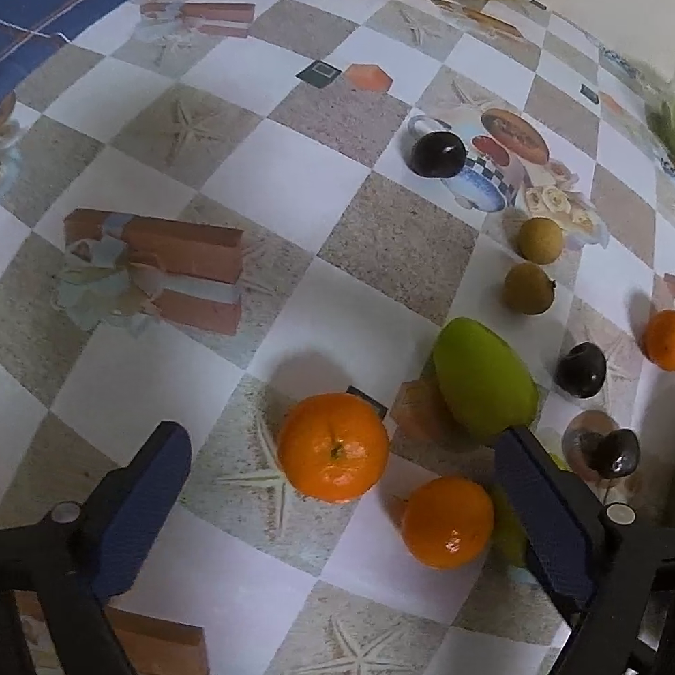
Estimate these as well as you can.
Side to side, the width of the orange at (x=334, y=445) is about 3.8 centimetres.
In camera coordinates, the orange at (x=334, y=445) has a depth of 13.3 centimetres.
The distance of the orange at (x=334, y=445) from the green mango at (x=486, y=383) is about 6.3 centimetres.
